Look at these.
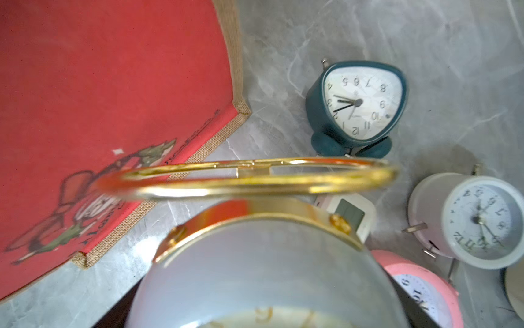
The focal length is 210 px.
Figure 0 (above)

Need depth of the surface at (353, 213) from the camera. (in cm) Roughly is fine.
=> 22 centimeters
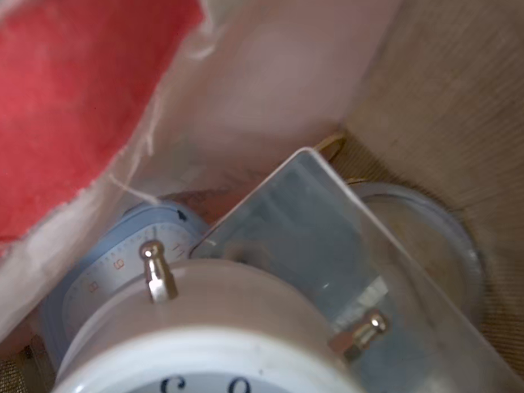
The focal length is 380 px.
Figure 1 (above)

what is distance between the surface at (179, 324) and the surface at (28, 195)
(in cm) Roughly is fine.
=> 3 centimeters
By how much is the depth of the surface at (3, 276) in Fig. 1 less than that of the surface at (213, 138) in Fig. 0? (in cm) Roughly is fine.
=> 18 centimeters
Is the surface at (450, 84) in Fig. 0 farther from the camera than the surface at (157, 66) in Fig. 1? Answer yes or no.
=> yes
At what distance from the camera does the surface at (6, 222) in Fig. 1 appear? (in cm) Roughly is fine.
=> 6 centimeters
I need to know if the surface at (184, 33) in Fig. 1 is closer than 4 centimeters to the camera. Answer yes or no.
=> no
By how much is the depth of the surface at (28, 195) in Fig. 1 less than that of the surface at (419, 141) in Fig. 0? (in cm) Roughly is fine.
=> 20 centimeters
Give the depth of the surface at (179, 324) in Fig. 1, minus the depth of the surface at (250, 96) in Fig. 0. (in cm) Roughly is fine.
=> -19 centimeters
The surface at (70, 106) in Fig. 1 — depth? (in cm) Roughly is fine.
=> 5 centimeters
